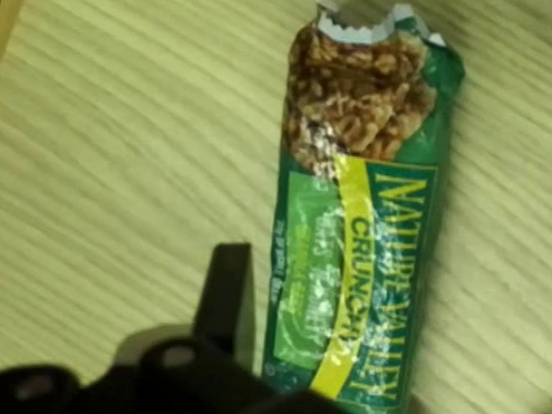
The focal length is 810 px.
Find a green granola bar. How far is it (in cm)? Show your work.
Position in the image: (374, 75)
Endpoints: (278, 202), (436, 229)
Span in pixels = √((436 - 278)² + (229 - 202)²) = 160 px
Real span ≈ 3.9 cm
Distance = focal length × real span / span in pixels = 810 × 3.9 / 160 = 19.7 cm
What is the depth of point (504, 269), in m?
0.216
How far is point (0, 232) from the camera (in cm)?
25.8
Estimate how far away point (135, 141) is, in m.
0.235
